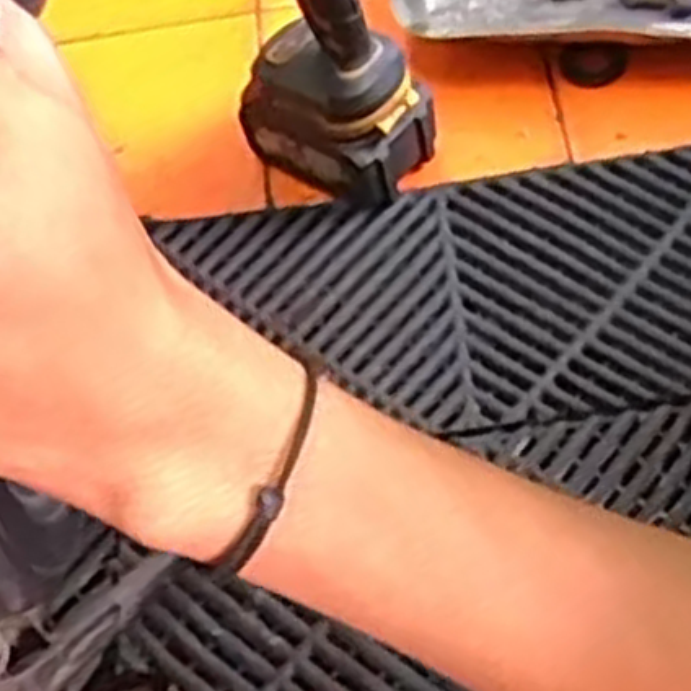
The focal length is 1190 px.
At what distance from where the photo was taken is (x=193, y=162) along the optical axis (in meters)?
0.809

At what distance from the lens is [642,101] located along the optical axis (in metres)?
0.768

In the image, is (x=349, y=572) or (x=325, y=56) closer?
(x=349, y=572)

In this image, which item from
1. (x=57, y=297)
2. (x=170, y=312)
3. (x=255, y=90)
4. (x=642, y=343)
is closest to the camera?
(x=57, y=297)

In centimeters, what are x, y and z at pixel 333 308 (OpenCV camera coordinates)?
(-0.7, -2.3, 73.1)

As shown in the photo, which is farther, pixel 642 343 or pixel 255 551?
pixel 642 343

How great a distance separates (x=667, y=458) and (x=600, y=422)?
41 mm

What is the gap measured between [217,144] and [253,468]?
58.6 centimetres

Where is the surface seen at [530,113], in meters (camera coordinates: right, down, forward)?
(0.124, -0.156, 0.790)

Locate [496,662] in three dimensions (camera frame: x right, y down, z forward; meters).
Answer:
(0.035, 0.074, 0.276)

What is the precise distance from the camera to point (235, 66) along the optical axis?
2.822 feet

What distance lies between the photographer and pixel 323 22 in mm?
676

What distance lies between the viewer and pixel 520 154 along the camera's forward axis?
769mm

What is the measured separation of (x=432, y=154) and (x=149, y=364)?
54.6 centimetres

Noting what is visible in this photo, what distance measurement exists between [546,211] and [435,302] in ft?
0.316

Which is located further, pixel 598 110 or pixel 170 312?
pixel 598 110

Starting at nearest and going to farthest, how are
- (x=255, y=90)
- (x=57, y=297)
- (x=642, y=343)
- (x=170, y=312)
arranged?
(x=57, y=297) → (x=170, y=312) → (x=642, y=343) → (x=255, y=90)

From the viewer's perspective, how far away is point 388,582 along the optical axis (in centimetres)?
26.7

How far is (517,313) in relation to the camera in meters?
0.705

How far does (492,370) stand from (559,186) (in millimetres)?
144

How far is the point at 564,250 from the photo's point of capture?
2.382 feet

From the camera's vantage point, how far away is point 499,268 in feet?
2.375

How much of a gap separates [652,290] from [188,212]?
0.988 ft
